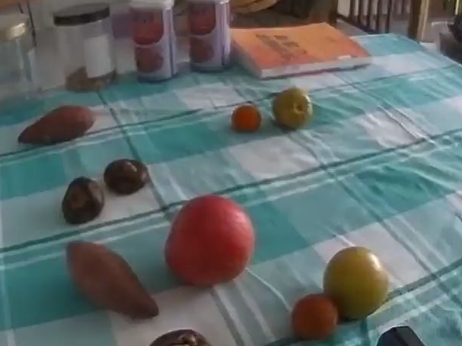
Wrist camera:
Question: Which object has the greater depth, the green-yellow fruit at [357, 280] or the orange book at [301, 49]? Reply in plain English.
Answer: Between the orange book at [301, 49] and the green-yellow fruit at [357, 280], the one that lies farther from the camera is the orange book.

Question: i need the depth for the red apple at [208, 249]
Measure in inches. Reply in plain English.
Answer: In this image, the depth of the red apple at [208, 249] is roughly 13 in.

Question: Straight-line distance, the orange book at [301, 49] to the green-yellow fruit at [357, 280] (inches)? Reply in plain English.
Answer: distance from the orange book at [301, 49] to the green-yellow fruit at [357, 280] is roughly 19 in

